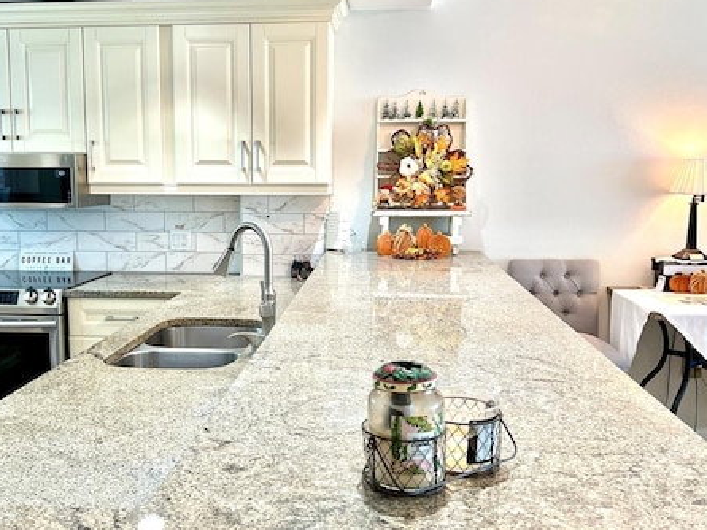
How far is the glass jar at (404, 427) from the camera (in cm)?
95.2
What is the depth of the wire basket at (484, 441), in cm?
102.1
